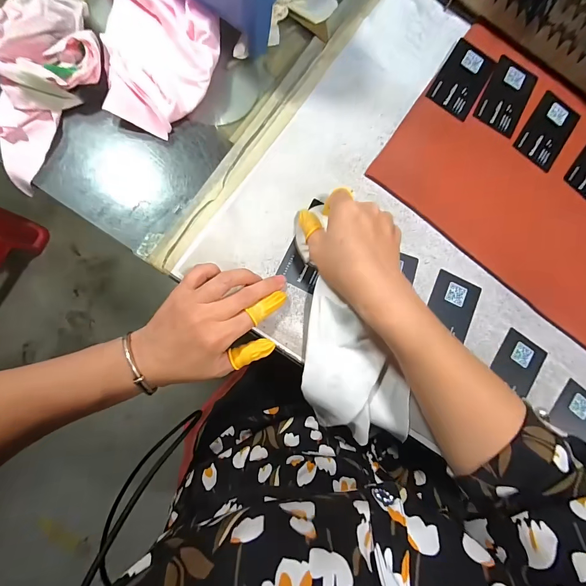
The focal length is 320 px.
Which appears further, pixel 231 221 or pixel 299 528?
pixel 231 221

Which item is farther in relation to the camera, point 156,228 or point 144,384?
point 156,228

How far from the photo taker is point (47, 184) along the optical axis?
291 millimetres

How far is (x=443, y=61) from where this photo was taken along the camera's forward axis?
35.6 centimetres

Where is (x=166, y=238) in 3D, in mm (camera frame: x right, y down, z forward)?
(-116, -50, 296)

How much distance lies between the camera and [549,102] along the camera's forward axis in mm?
371

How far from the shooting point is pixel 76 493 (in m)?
0.959

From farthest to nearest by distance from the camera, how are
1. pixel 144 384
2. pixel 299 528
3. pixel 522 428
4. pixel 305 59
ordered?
pixel 305 59 > pixel 144 384 > pixel 522 428 > pixel 299 528

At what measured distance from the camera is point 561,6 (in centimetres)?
35.1

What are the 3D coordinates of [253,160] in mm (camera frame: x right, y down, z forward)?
(-39, -130, 314)

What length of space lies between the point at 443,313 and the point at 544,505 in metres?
0.169

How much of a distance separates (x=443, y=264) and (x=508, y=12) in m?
0.276

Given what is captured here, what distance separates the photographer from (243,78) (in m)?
0.343

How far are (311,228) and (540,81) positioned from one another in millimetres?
332

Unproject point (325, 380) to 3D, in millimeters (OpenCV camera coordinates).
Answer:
(30, 80, 293)

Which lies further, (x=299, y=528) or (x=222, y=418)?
(x=222, y=418)

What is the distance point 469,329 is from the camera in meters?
0.334

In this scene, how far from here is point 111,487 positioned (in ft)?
3.267

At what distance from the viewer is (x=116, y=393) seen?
258mm

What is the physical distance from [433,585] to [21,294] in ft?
4.000

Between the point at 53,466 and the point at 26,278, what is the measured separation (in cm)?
56.4

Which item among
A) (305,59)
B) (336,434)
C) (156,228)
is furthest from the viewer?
(336,434)

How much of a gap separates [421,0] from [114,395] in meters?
0.518
